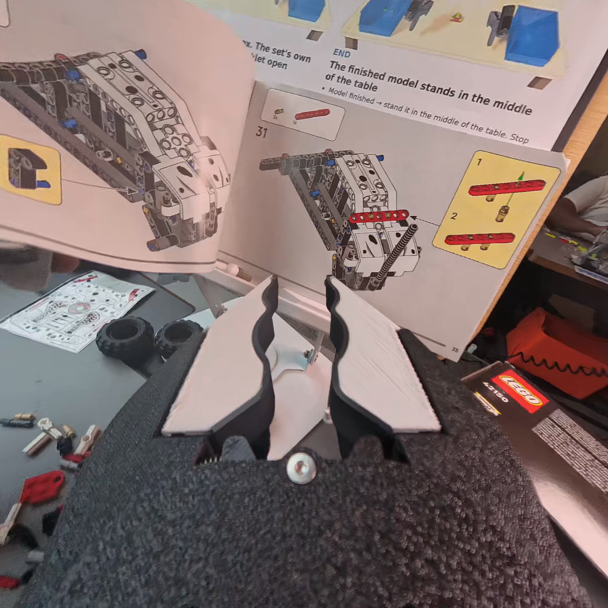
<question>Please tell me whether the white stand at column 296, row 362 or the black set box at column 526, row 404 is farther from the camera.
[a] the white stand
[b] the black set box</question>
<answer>a</answer>
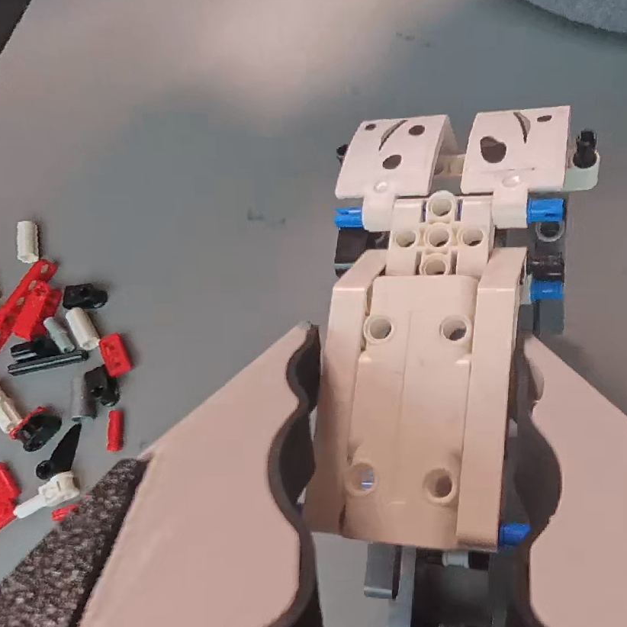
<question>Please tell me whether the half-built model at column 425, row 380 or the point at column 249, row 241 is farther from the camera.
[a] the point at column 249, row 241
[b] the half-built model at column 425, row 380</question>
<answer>a</answer>
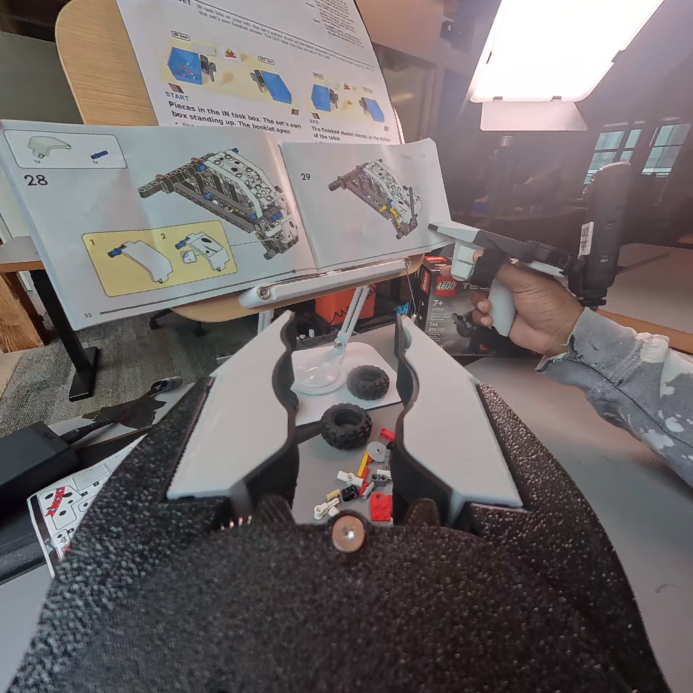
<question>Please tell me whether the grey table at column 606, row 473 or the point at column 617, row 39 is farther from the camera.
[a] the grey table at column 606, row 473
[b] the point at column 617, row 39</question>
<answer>b</answer>
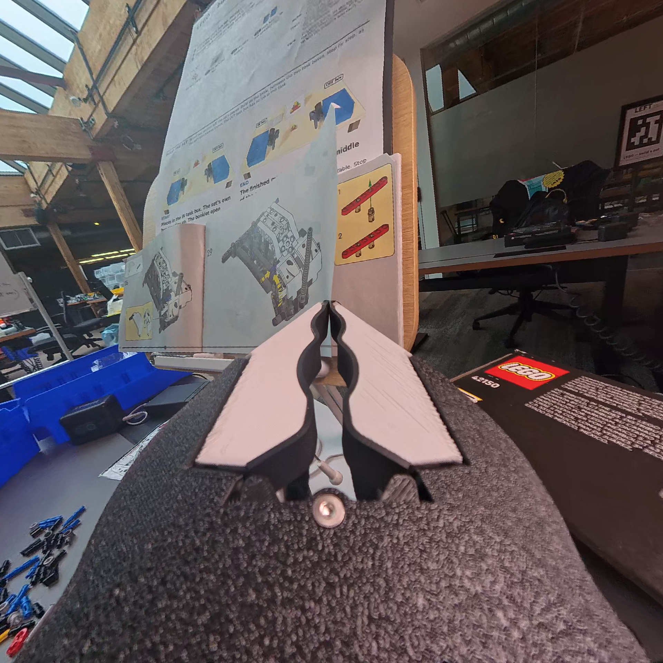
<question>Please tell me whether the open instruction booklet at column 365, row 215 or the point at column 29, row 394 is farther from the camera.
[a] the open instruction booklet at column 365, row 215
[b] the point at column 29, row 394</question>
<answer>b</answer>
